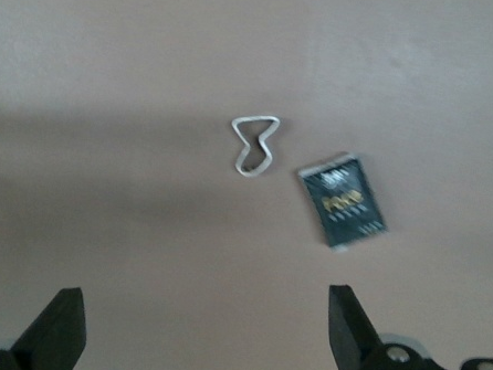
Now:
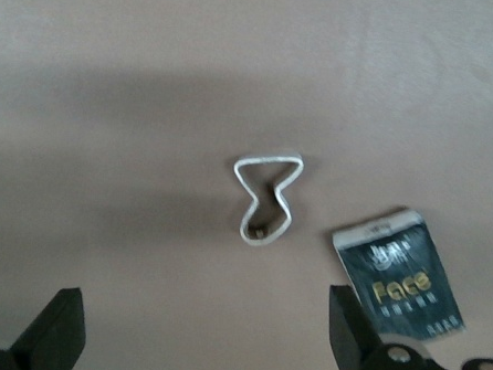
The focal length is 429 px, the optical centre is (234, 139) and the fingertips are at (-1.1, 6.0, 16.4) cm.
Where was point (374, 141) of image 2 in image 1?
[326, 108]
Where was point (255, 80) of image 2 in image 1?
[247, 67]
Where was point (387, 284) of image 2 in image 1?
[333, 198]
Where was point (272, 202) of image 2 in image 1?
[259, 150]
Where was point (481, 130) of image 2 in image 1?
[397, 99]
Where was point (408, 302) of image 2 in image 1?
[347, 210]
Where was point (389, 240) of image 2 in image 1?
[335, 169]
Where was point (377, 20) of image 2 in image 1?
[326, 29]
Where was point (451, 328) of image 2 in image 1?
[377, 229]
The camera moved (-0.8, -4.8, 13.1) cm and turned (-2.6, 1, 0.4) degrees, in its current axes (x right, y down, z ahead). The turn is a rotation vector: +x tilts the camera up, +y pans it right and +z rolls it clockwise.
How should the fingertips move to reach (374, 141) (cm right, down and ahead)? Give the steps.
Same point in image 1: (326, 108)
Lens distortion: small
With the camera's turn undone = (326, 108) rotated by (2.6, -1, -0.4) degrees = (318, 88)
Shift in x = 318 - 374 = -56 px
Pixels from centre = 318 - 234 = 84 px
Depth = (focal length · move right - pixels from centre · move ahead) / shift = (429 · (-0.8) - 84 · 13.1) / (-56) = (-343.2 - 1100.4) / (-56) = -1443.6 / (-56) = 25.8 cm
Right of the camera = (x - centre x) · depth / focal length = (374 - 234) · 25.8 / 429 = 8.4 cm
Down from the camera = (y - centre y) · depth / focal length = (141 - 139) · 25.8 / 429 = 0.1 cm
Offset = (right, down, depth) - fingertips = (8.4, 0.1, 25.8) - (-1.1, 6.0, 16.4) = (9.5, -5.9, 9.4) cm
Would the fingertips close on that exact spot? no
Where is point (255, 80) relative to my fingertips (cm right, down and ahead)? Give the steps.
Same point in image 1: (247, 67)
Lens distortion: small
With the camera's turn undone = (247, 67) rotated by (2.6, -1, -0.4) degrees = (239, 47)
Shift in y = 47 - 80 = -33 px
Pixels from centre = 47 - 139 = -92 px
Depth = (focal length · move down - pixels from centre · move ahead) / shift = (429 · (-4.8) - (-92) · 13.1) / (-33) = (-2059.2 - (-1205.2)) / (-33) = -854 / (-33) = 25.9 cm
Right of the camera = (x - centre x) · depth / focal length = (255 - 234) · 25.9 / 429 = 1.3 cm
Down from the camera = (y - centre y) · depth / focal length = (80 - 139) · 25.9 / 429 = -3.6 cm
Offset = (right, down, depth) - fingertips = (1.3, -3.6, 25.9) - (-1.1, 6.0, 16.4) = (2.4, -9.6, 9.5) cm
Would the fingertips close on that exact spot? no
